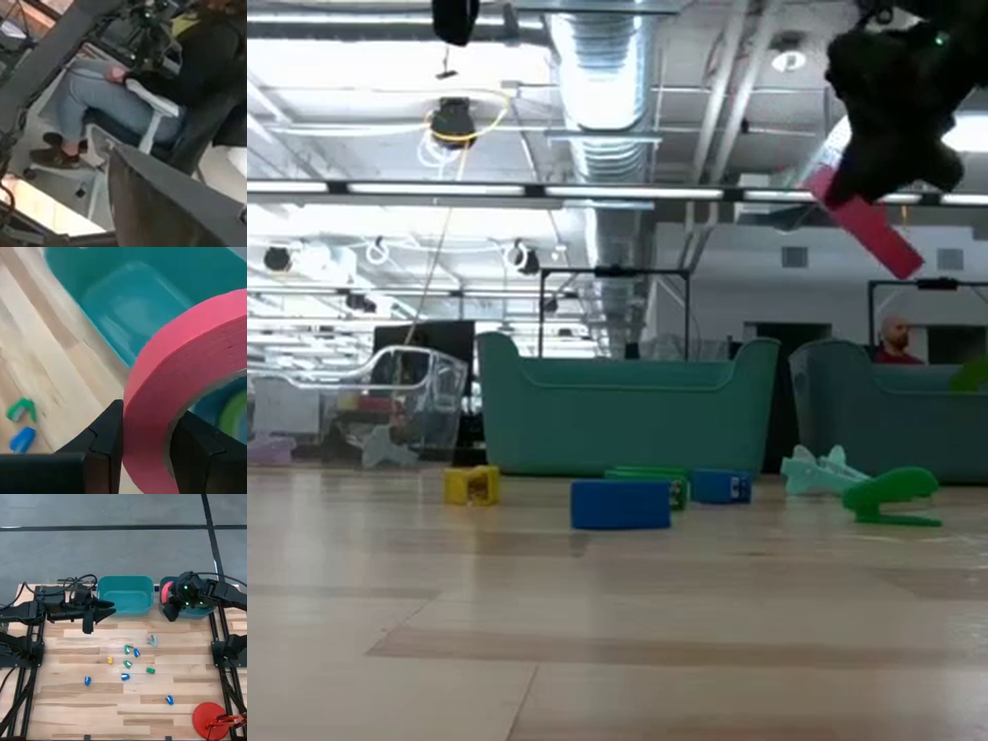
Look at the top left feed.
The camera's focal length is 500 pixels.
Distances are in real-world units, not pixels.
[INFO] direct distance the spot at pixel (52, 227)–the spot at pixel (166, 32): 1.227m.
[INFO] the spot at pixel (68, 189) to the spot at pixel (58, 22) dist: 1.947m.
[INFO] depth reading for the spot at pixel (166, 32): 1.891m.
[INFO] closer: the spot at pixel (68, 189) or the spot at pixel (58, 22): The spot at pixel (58, 22).
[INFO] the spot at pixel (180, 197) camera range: 0.086m.
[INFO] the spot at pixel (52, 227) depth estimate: 0.799m.
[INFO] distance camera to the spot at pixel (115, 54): 2.016m.
